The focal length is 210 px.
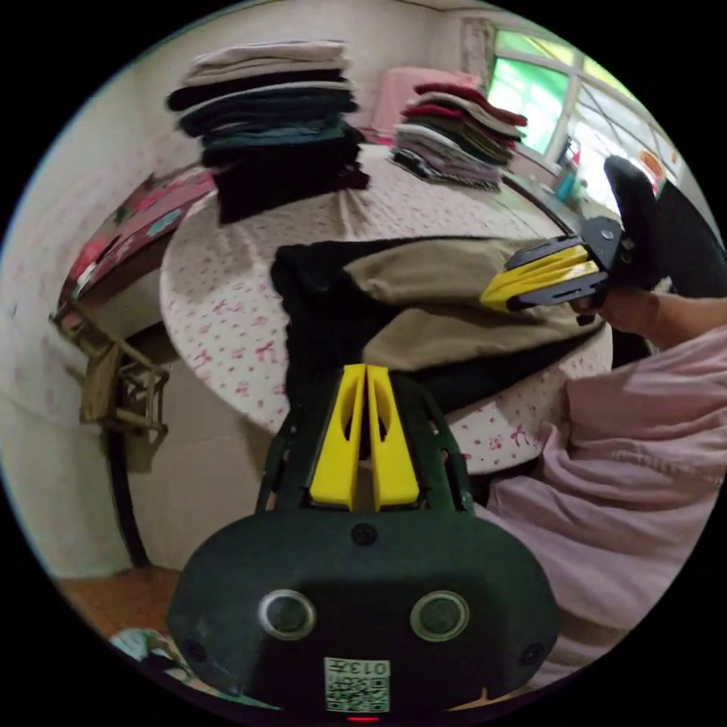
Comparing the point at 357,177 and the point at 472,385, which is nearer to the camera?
the point at 472,385

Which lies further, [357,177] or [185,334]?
[357,177]

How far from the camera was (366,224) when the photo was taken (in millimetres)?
473

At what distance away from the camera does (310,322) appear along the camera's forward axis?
0.33m

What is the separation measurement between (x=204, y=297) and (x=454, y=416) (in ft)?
1.73

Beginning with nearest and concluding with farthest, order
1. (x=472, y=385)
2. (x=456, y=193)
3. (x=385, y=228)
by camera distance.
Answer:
(x=472, y=385) → (x=385, y=228) → (x=456, y=193)

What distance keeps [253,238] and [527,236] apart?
0.92 meters

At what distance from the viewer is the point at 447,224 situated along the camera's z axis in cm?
51.4

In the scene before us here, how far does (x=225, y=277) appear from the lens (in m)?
0.38

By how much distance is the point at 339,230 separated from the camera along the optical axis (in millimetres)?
454

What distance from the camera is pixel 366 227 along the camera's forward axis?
46.7 cm

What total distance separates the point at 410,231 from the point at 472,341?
1.167 feet

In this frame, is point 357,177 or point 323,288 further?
point 357,177

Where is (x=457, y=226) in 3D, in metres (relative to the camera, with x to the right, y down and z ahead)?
(0.270, -0.428, 0.518)

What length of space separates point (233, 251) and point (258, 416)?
1.352 ft

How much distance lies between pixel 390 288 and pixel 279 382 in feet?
0.73

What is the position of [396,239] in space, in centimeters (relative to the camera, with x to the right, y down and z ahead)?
(6.2, -27.8, 40.5)

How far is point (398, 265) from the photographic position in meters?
0.33

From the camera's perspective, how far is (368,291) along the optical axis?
31.9cm

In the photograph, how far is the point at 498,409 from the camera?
310 mm

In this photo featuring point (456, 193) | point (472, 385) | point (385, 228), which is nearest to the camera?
point (472, 385)

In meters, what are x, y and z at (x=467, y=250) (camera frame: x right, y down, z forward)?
(0.191, -0.227, 0.343)

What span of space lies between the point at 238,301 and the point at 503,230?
0.82m
